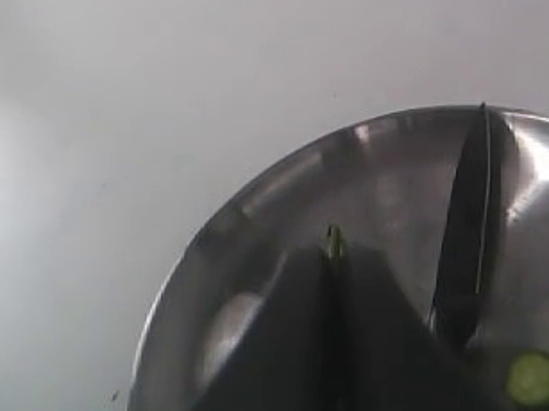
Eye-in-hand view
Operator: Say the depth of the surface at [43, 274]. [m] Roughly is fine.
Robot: 0.52 m
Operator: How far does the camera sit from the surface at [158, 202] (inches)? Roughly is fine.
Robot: 21 in
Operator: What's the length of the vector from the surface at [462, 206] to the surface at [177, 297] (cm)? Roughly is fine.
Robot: 15 cm
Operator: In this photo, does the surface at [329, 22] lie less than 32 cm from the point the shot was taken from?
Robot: no
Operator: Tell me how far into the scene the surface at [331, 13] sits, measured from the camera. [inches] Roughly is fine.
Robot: 23 in
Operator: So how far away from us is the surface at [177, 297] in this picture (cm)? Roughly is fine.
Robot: 46 cm
